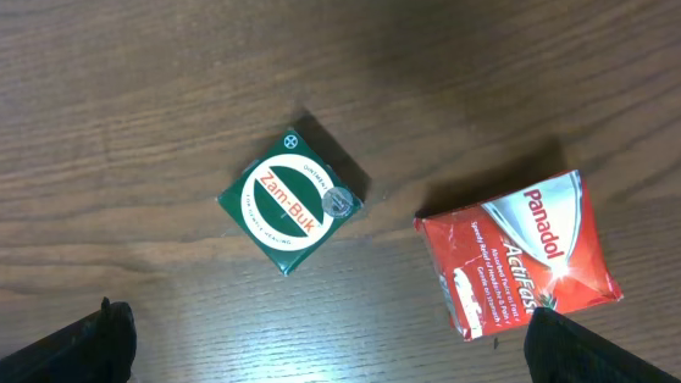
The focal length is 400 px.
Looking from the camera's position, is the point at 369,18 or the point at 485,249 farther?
the point at 369,18

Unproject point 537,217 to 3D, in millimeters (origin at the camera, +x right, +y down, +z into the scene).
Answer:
(103, 14, 210)

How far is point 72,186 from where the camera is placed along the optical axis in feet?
0.891

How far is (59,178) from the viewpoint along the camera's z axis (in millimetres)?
273

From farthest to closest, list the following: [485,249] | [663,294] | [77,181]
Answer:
[77,181], [663,294], [485,249]

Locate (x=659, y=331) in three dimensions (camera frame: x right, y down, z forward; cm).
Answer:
(18.7, 8.2, 23.5)

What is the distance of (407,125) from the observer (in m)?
0.251

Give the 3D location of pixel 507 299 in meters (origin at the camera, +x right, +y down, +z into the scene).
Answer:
(0.087, 0.057, 0.209)

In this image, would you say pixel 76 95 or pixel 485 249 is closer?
pixel 485 249

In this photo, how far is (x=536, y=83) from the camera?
244 mm

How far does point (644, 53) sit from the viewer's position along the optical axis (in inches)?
9.37

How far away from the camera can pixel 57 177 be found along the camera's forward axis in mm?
273

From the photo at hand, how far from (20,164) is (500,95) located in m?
0.332

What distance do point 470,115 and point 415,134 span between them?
0.116 feet

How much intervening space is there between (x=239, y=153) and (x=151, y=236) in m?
0.084

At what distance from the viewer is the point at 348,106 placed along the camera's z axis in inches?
10.01

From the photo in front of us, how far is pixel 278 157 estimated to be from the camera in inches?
9.10

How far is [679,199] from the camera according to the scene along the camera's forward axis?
0.772 feet

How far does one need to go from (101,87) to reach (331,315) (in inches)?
8.74

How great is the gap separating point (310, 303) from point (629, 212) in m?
0.201

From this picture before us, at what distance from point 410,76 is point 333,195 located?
9.2 cm

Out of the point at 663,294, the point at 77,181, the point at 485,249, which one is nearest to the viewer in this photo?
the point at 485,249

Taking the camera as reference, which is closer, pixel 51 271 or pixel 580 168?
pixel 580 168
